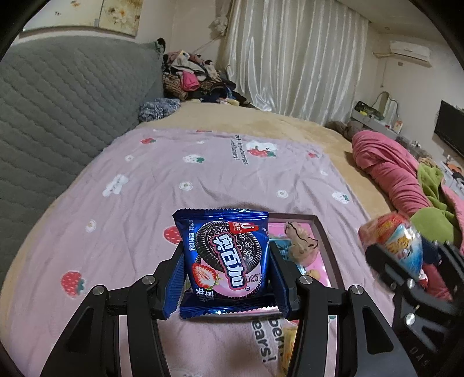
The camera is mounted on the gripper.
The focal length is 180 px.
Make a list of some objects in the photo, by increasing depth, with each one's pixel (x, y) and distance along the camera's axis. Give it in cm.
- pink blanket: [112, 228]; 33.8 cm
- clothes pile: [186, 76]; 133.1 cm

